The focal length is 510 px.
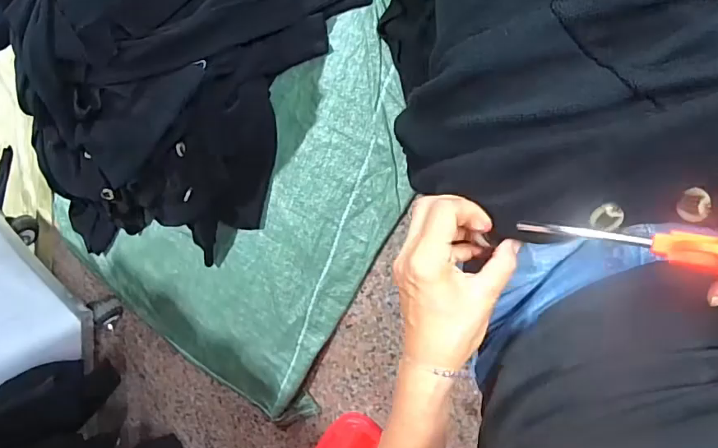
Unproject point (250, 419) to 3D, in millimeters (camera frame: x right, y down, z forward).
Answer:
(-261, 417, 1047)

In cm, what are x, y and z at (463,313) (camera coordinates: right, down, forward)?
(7.2, 6.3, 34.3)

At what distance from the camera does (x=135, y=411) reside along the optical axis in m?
1.215

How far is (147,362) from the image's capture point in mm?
1159

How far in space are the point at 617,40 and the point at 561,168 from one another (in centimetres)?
9.8

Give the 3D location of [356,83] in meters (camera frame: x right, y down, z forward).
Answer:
(-0.011, -0.228, 0.812)

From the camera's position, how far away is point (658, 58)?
274 millimetres

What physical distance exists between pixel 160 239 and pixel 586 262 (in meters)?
0.934

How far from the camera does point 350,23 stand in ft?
2.616

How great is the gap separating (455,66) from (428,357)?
210mm

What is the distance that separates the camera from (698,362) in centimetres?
25.3

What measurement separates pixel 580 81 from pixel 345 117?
55.9 cm

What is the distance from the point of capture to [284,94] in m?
0.857

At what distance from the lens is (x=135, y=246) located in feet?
3.560

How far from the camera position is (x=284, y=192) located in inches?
35.50

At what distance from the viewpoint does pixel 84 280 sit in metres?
1.227
